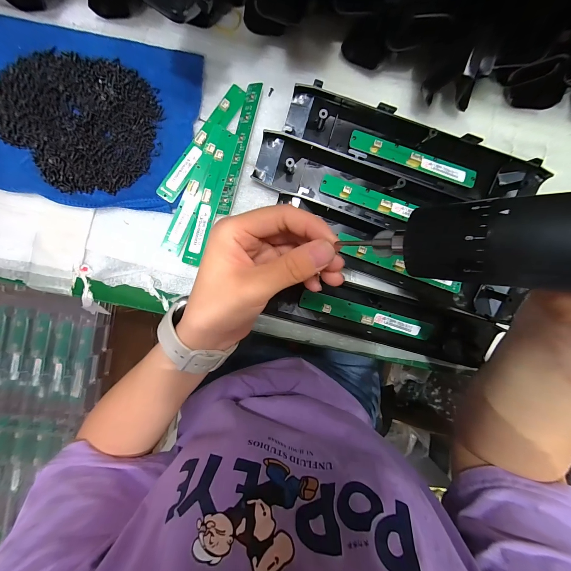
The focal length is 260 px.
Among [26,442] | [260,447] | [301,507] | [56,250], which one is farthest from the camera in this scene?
[26,442]

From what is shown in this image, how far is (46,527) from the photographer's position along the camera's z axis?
19.5cm

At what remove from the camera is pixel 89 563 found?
0.167 metres

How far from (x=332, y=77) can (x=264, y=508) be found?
0.392 metres

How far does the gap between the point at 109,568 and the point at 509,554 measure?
0.264 m

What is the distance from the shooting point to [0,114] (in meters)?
0.242

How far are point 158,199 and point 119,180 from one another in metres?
0.040

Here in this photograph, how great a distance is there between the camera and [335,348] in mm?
280

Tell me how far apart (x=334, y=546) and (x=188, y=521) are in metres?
0.099

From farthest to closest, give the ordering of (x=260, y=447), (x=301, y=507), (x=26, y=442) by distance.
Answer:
1. (x=26, y=442)
2. (x=260, y=447)
3. (x=301, y=507)

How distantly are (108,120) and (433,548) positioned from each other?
44.0cm

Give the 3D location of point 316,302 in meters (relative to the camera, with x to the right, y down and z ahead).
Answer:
(0.032, 0.017, 0.263)

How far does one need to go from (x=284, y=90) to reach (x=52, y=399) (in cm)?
61.8

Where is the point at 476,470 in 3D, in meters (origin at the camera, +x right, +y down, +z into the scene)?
(0.172, 0.167, 0.235)

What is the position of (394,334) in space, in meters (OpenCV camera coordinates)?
(0.114, 0.051, 0.273)

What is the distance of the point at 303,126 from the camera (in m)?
0.265

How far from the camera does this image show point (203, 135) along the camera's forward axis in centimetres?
26.0

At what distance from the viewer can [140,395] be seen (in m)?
0.235

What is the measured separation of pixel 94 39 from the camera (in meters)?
0.254

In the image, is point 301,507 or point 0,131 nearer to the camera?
point 301,507

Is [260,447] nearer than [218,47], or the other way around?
[260,447]

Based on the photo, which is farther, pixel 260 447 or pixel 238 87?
pixel 238 87

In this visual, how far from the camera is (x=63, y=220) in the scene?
0.834ft
